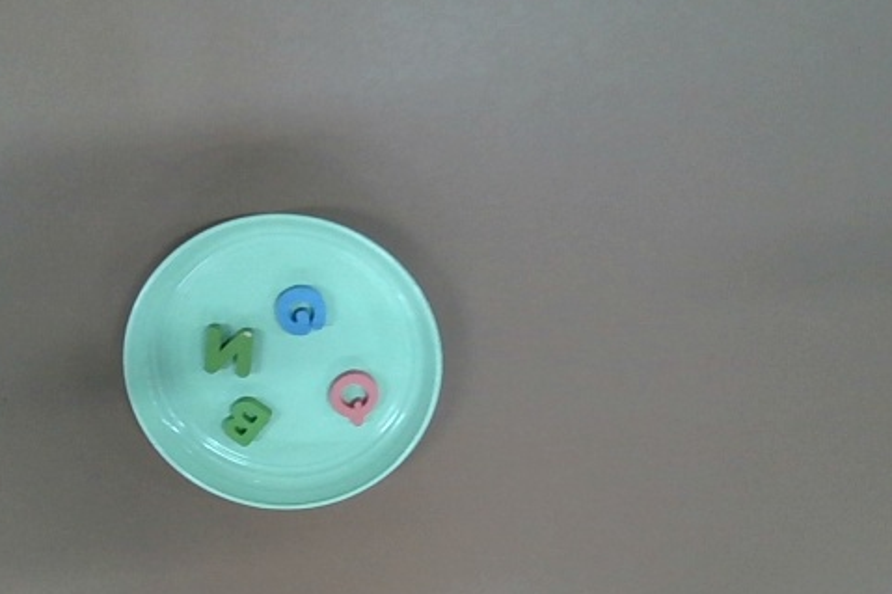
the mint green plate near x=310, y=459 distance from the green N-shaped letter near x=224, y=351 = 9.6 centimeters
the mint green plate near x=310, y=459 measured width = 19.7 centimeters
